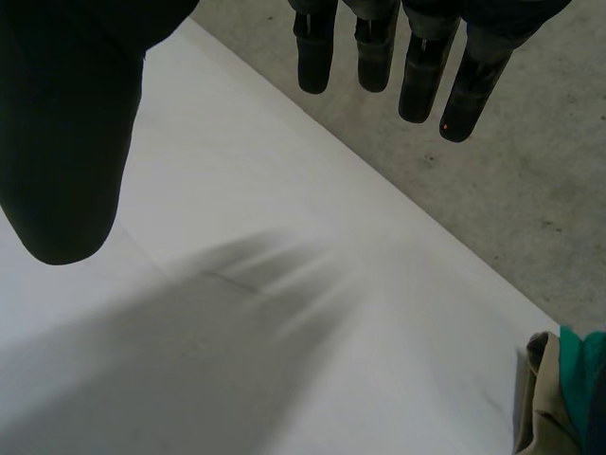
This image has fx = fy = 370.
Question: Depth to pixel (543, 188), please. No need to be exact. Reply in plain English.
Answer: Close to 567 mm.

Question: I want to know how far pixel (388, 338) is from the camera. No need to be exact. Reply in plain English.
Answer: It's about 264 mm away.

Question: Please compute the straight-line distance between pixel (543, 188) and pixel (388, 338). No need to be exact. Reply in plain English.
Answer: Just about 456 mm.

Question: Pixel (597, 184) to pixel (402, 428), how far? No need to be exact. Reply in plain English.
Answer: It's about 529 mm.

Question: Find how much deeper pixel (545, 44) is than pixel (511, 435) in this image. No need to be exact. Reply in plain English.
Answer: By about 281 mm.

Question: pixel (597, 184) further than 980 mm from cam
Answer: no

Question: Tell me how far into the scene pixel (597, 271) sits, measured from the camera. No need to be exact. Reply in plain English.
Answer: The camera is 552 mm from pixel (597, 271).

